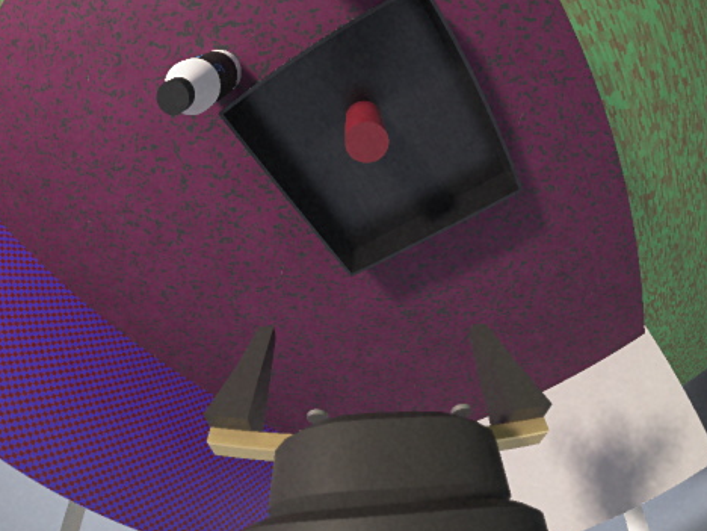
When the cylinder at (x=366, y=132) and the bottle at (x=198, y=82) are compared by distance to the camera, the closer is the bottle.
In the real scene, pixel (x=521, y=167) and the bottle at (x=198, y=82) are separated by 37.3 centimeters, point to point.
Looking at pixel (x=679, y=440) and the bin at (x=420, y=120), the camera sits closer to the bin at (x=420, y=120).
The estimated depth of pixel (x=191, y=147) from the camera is 38.9 centimeters.
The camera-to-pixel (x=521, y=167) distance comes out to 40.9 centimeters.
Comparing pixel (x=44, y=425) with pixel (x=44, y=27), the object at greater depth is pixel (x=44, y=425).
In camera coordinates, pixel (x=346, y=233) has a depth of 46.5 centimeters.
